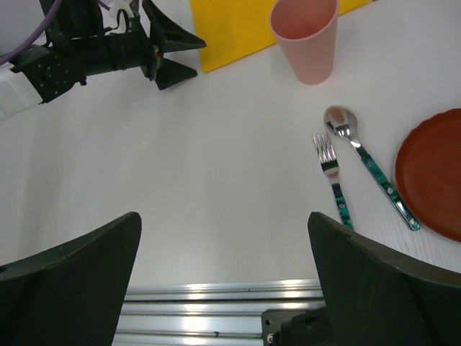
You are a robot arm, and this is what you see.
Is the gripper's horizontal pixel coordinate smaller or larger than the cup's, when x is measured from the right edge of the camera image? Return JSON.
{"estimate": "larger"}
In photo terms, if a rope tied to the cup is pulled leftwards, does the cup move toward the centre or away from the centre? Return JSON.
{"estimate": "toward the centre"}
